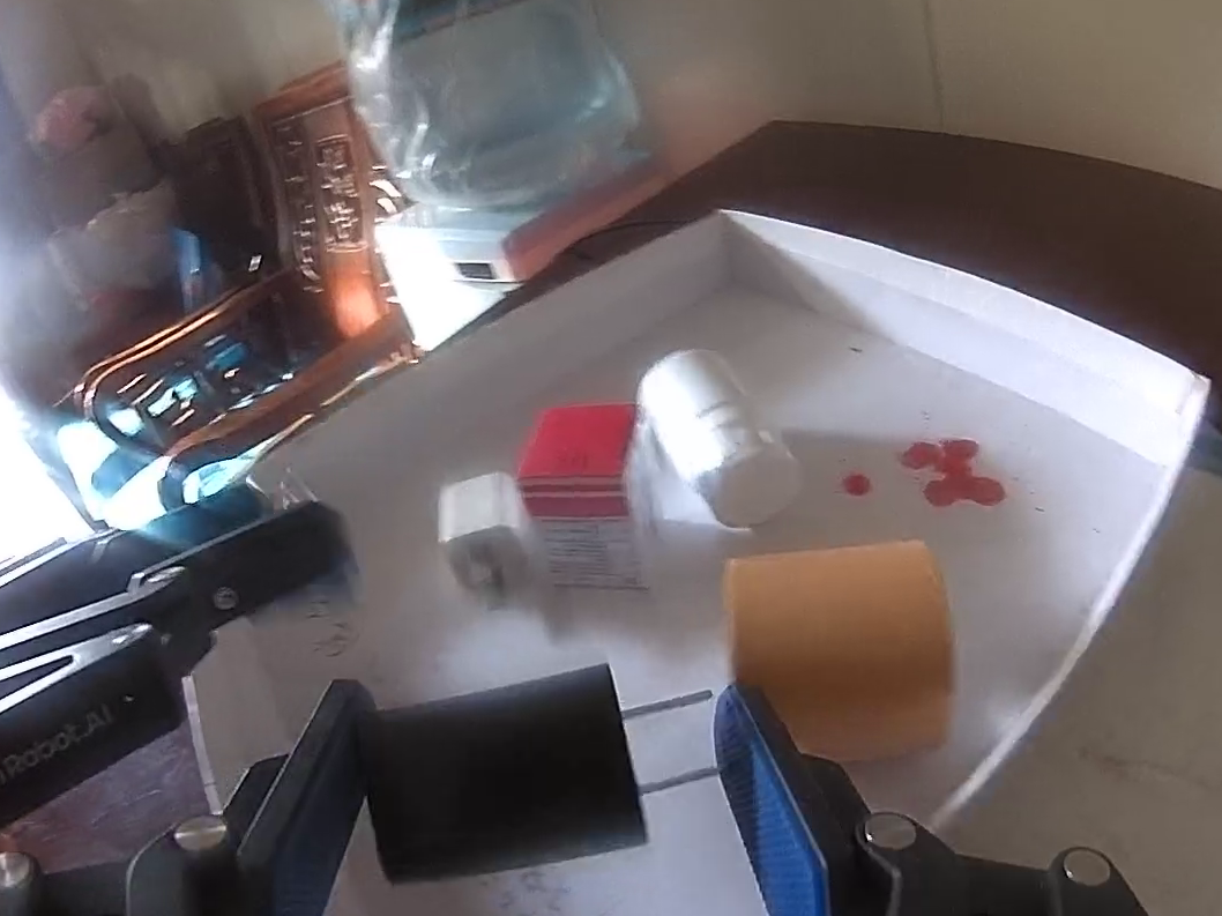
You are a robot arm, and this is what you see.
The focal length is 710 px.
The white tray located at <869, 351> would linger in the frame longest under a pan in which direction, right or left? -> Right.
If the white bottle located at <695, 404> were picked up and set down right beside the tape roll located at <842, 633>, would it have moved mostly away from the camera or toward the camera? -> Toward the camera.
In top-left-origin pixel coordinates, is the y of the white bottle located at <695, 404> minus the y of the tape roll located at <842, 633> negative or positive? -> Negative.
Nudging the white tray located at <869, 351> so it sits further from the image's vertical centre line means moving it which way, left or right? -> Right.
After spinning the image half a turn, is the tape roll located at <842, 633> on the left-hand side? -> Yes.
